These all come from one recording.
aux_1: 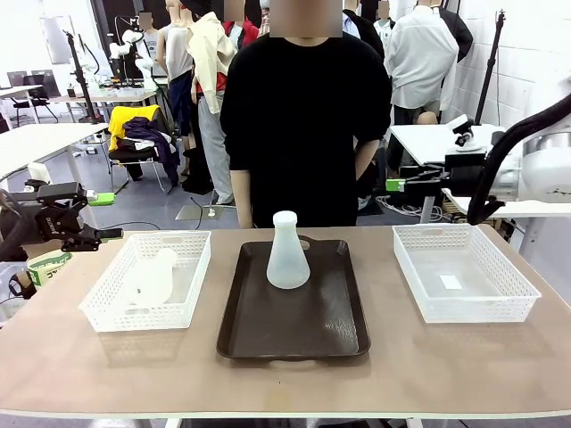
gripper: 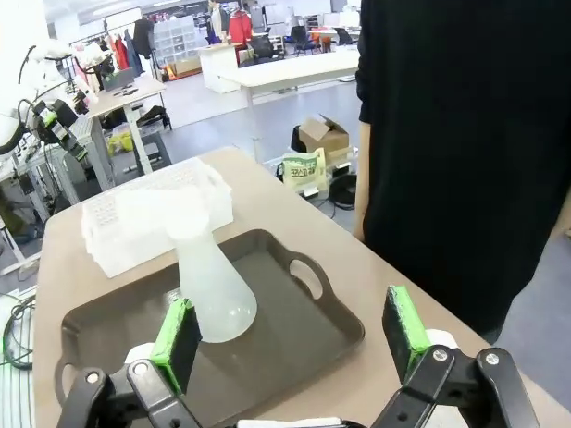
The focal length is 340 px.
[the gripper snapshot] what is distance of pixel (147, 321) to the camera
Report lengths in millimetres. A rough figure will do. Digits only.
461
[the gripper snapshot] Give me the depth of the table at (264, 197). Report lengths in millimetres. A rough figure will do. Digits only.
711
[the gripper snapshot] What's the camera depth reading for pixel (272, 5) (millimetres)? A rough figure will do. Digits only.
5732
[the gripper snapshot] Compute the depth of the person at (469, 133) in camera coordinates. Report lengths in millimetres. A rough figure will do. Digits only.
354
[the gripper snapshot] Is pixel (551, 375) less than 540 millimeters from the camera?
Nope.
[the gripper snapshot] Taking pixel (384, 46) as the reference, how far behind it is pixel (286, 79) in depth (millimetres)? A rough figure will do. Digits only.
1383
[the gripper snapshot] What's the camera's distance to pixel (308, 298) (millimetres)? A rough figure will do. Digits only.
471
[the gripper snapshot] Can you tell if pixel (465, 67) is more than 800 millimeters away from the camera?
Nope.
